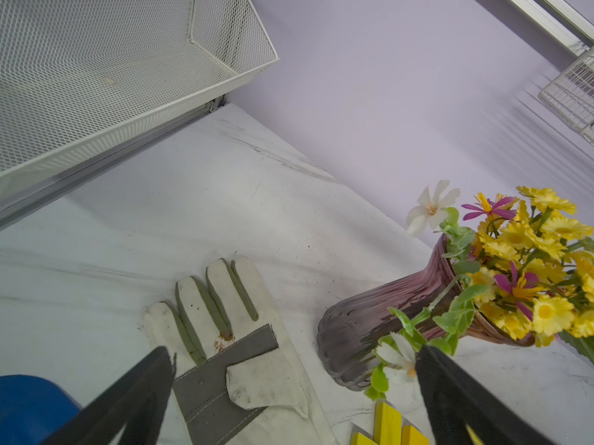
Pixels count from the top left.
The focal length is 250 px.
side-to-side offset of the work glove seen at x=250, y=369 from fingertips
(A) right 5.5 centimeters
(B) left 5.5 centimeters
(B) left 5.5 centimeters
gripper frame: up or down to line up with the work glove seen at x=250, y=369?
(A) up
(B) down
(B) down
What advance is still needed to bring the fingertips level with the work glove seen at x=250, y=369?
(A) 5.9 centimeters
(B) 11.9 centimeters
(B) 11.9 centimeters
